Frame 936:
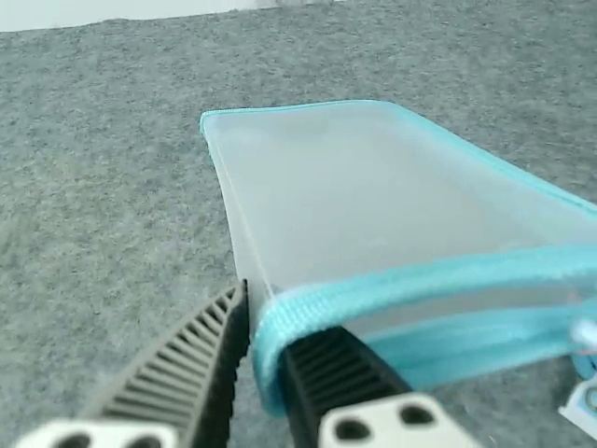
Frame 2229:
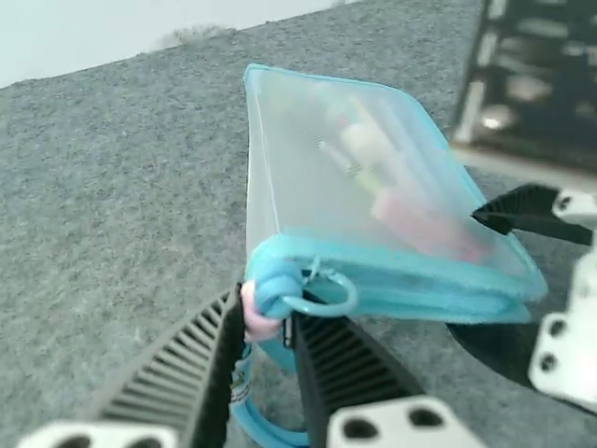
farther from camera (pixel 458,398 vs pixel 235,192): pixel 235,192
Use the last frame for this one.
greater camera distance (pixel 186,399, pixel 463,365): pixel 463,365
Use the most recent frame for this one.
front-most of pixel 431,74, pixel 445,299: pixel 445,299
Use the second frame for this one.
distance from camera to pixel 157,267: 24 cm
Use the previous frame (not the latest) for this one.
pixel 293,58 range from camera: 34 cm
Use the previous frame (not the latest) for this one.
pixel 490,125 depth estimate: 29 cm
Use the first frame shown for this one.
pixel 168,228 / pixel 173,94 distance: 13 cm
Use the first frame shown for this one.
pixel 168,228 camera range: 24 cm
